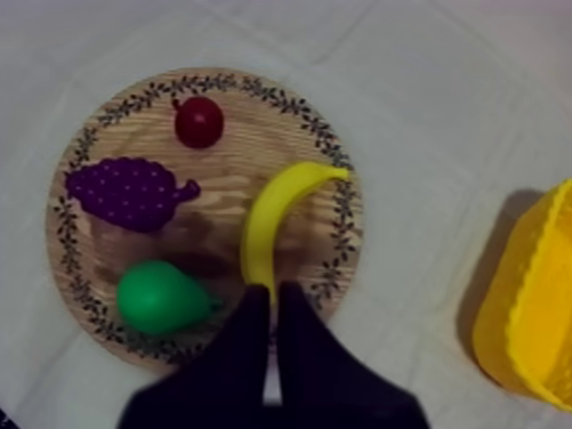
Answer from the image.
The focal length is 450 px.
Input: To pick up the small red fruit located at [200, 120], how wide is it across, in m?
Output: ~0.045 meters
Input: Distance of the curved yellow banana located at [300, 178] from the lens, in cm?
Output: ~39.3 centimeters
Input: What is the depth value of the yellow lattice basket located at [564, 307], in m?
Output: ~0.440 meters
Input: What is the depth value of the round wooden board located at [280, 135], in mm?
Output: ~432 millimeters
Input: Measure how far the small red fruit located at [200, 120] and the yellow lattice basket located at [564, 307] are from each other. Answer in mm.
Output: ~448 millimeters
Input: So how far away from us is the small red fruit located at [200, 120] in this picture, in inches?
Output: ~15.3 inches
